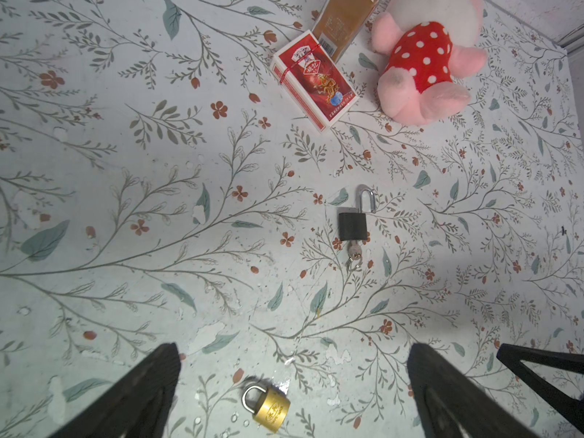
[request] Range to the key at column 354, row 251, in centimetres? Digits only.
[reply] 26.3
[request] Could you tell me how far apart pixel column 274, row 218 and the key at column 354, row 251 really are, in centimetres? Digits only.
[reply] 9.3
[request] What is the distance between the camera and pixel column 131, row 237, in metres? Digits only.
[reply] 0.199
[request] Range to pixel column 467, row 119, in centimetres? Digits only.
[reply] 37.4
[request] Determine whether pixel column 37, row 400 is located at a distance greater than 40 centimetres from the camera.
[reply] No
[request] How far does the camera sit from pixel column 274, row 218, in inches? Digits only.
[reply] 9.6
